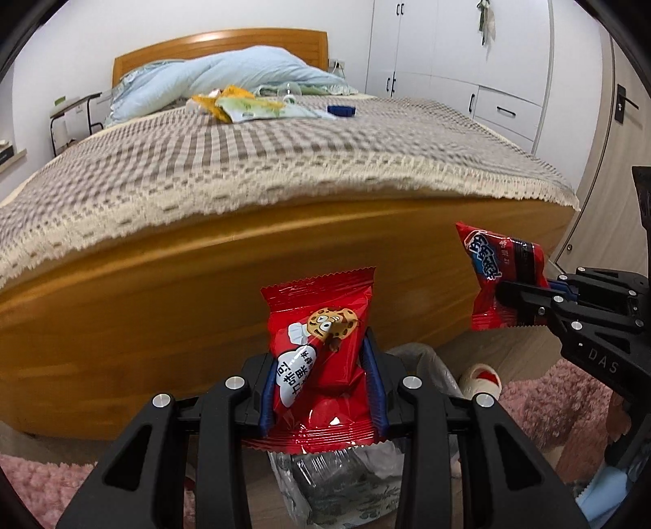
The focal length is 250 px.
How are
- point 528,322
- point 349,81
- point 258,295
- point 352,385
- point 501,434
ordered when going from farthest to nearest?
point 349,81 > point 258,295 > point 528,322 > point 352,385 > point 501,434

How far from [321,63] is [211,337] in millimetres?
2171

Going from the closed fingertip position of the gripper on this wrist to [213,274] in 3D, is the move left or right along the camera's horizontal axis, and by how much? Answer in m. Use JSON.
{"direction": "left", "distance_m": 0.066}

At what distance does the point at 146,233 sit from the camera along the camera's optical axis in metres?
0.119

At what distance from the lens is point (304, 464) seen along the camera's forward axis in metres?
0.243

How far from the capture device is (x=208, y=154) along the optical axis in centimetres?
14.2

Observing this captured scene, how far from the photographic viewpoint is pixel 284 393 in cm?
8.0

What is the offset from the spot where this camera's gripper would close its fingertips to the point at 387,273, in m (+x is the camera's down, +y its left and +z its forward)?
(-0.035, -0.056, 0.078)

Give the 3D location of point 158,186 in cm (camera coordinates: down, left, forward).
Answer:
(-5.3, 9.8, 12.1)

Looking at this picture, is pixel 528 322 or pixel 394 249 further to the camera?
pixel 394 249

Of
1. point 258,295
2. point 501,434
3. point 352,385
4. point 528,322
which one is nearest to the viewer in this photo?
point 501,434

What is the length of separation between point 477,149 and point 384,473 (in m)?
0.455

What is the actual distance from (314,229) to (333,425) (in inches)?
4.34

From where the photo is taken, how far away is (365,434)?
7.9cm

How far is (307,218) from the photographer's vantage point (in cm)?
14.9

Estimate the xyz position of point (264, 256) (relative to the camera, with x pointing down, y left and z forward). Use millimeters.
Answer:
(-11, 35, 150)

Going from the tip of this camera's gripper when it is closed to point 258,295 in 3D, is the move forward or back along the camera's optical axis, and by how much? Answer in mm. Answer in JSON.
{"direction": "forward", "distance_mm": 37}

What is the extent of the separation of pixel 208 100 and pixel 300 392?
36.0cm

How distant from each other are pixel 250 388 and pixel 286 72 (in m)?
1.246

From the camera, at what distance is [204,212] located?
12.8cm

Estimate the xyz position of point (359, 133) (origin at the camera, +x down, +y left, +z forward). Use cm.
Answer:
(-11.8, -3.2, 18.6)

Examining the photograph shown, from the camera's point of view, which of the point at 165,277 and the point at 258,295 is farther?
the point at 258,295

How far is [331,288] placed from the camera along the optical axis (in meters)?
0.114

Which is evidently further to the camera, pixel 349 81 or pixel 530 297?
pixel 349 81

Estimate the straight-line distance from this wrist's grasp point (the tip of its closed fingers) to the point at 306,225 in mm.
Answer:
67

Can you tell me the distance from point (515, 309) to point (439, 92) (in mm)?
1682

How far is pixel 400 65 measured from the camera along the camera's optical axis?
1.330m
